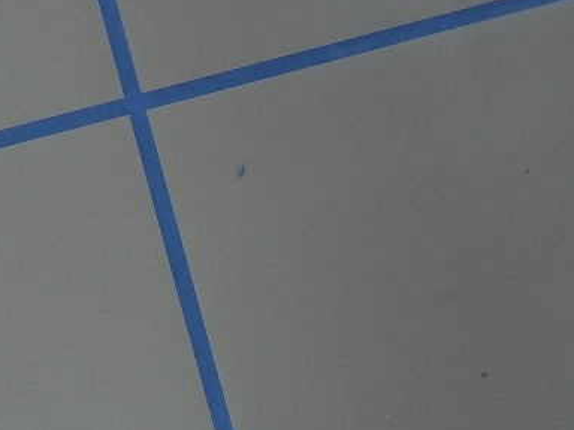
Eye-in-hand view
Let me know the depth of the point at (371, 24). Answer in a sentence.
The distance between the lens and the point at (371, 24) is 40.8 centimeters.
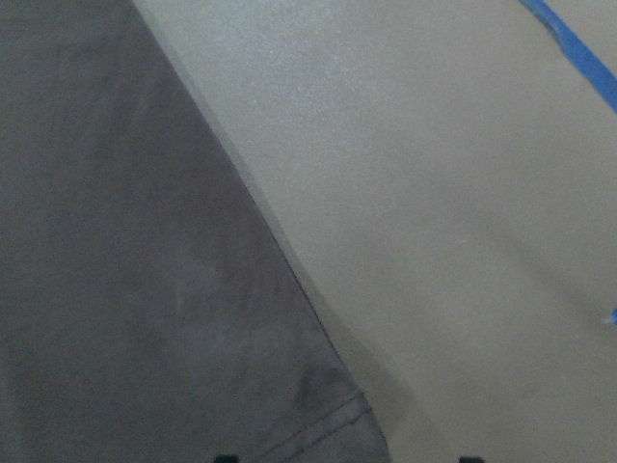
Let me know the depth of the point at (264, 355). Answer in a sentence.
The distance between the lens and the point at (264, 355) is 18.0 centimeters.
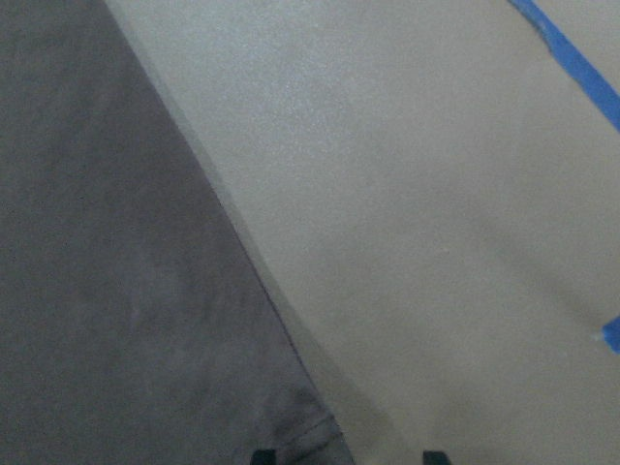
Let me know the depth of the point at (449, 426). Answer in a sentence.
The distance between the lens and the point at (449, 426) is 15.2 centimeters.
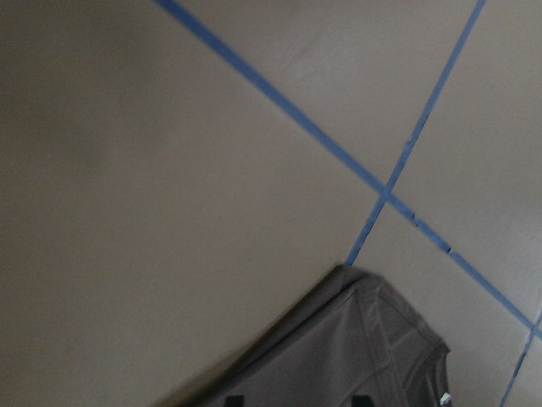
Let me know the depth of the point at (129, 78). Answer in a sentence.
The distance between the lens and the point at (129, 78) is 24.2 centimeters.
